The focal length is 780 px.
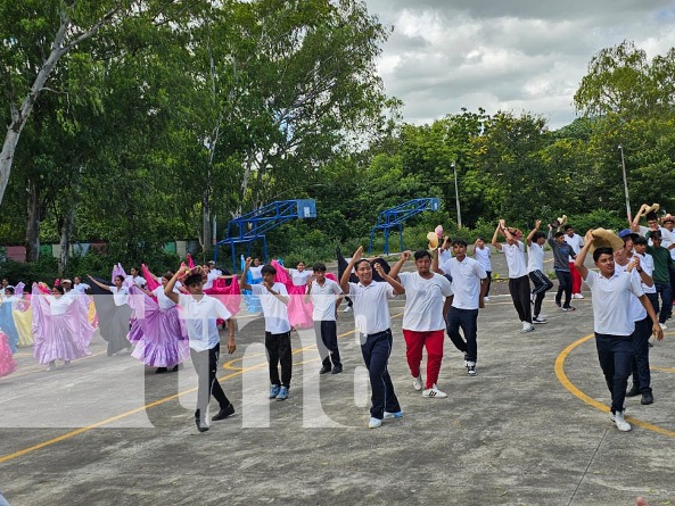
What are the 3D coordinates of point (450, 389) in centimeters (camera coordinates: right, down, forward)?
(148, 179, 1017)

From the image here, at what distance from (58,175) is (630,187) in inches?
1726

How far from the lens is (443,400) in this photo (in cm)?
951

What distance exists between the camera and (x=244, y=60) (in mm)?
43115

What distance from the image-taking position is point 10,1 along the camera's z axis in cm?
2648

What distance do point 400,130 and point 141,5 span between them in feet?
136

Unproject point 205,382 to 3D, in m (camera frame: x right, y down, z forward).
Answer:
(-1.59, 1.56, 9.42)

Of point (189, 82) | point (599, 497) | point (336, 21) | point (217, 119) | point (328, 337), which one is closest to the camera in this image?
point (599, 497)

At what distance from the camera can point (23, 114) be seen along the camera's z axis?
26.8 m

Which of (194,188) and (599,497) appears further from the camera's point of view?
(194,188)

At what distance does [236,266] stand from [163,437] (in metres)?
31.4

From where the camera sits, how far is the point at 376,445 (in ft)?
25.7

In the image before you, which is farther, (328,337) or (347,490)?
(328,337)

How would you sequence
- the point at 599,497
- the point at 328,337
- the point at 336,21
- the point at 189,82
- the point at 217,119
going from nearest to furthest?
the point at 599,497 < the point at 328,337 < the point at 189,82 < the point at 217,119 < the point at 336,21

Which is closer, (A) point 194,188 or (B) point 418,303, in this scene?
(B) point 418,303

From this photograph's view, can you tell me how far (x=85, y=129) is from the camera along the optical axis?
95.5 feet

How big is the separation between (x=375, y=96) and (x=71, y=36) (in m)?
23.6

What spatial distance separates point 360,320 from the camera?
919 cm

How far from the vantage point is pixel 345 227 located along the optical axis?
199ft

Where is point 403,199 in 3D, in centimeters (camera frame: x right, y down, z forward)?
(548, -444, 6429)

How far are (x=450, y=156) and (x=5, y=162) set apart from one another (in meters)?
46.7

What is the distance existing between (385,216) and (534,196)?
11.1 meters

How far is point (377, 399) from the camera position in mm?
8646
